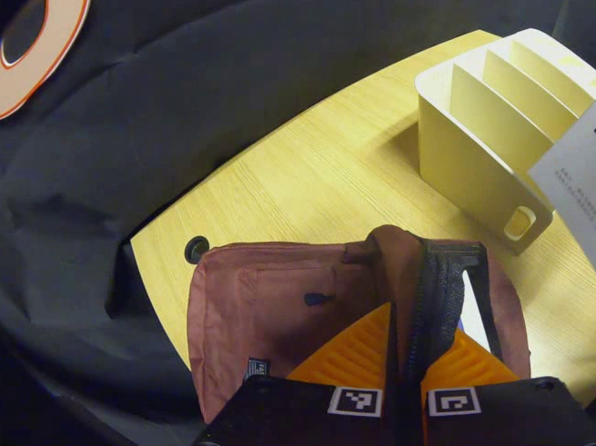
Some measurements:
What's the z-distance of the spot at 322,233 from the camera? Measure in centimeters. 42.5
How far does the camera sit from the wooden table at 322,162? Measure in centimeters. 48.5
Give me the range from the camera to the cream bookshelf at 496,125. Measure in centimeters. 29.0
Give an estimate of the distance between the wooden table at 322,162 and the spot at 496,75. Measure in centimeters. 32.7
